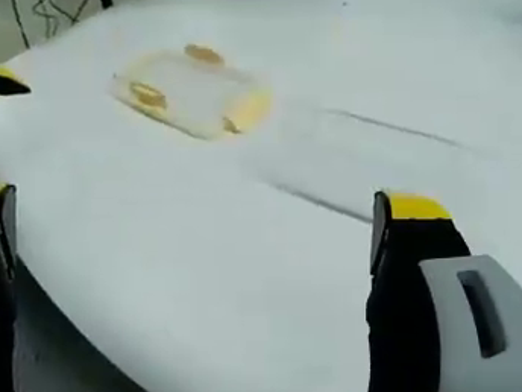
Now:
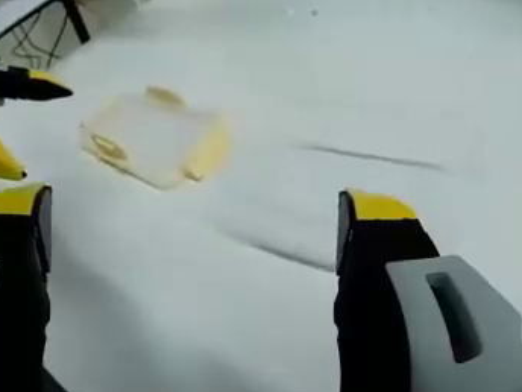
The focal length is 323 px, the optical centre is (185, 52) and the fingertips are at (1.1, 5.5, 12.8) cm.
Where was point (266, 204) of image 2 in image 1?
[305, 159]
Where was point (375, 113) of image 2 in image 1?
[405, 95]
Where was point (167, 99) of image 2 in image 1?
[206, 58]
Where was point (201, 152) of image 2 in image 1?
[240, 109]
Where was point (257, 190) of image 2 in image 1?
[296, 147]
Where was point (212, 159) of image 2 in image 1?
[252, 116]
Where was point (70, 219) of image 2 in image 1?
[102, 157]
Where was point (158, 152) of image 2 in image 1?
[197, 104]
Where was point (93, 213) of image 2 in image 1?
[127, 154]
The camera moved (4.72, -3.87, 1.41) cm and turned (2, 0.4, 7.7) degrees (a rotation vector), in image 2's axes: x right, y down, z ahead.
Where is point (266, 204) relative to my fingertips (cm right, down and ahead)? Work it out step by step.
Match in image 1: (305, 159)
Lens distortion: too large to triangulate
Depth by eye ~ 23.7 cm
Right of the camera ~ 6.6 cm
Down from the camera ~ 12.3 cm
Offset = (right, down, depth) - fingertips = (6.6, 12.3, 23.7) - (1.1, 5.5, 12.8) = (5.5, 6.8, 10.9) cm
Is that point where the fingertips would close? no
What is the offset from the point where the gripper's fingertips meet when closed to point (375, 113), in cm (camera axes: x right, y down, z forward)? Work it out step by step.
Match in image 1: (405, 95)
Lens distortion: too large to triangulate
Depth by eye ~ 28.0 cm
Right of the camera ~ 19.1 cm
Down from the camera ~ 6.1 cm
Offset = (right, down, depth) - fingertips = (19.1, 6.1, 28.0) - (1.1, 5.5, 12.8) = (18.0, 0.6, 15.2) cm
Is that point where the fingertips would close? no
